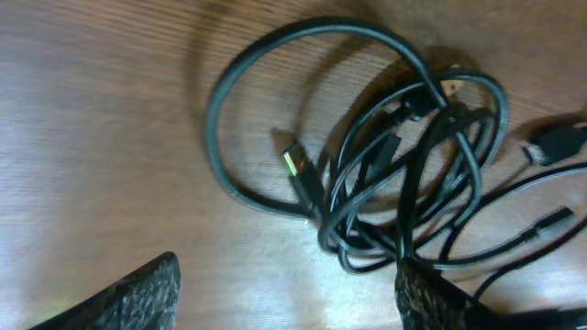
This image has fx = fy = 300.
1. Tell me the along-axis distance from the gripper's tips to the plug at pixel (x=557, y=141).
Roughly 106 mm ahead of the tips.
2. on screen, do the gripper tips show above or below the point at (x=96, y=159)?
The gripper tips appear below the point at (x=96, y=159) in the camera image.
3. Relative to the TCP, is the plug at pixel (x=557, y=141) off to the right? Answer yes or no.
yes
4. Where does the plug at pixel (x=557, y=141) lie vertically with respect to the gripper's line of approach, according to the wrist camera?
Should be 3 mm up.
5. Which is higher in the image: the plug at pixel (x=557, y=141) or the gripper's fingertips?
In the image, the plug at pixel (x=557, y=141) appears higher than the gripper's fingertips.
